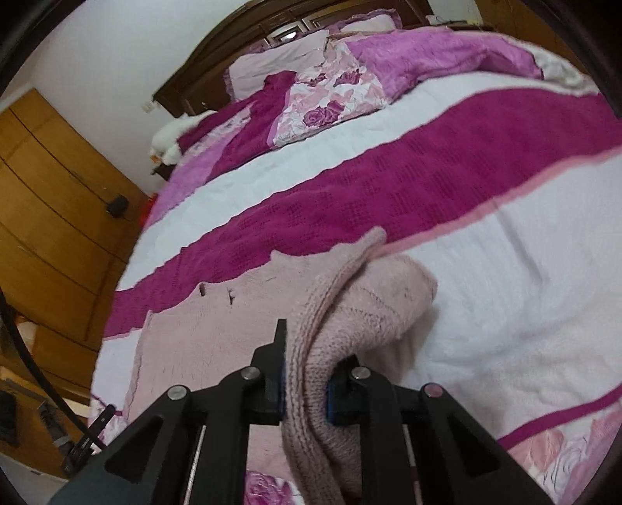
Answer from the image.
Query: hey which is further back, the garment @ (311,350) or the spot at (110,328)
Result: spot at (110,328)
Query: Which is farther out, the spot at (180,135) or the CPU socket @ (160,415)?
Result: Not in frame
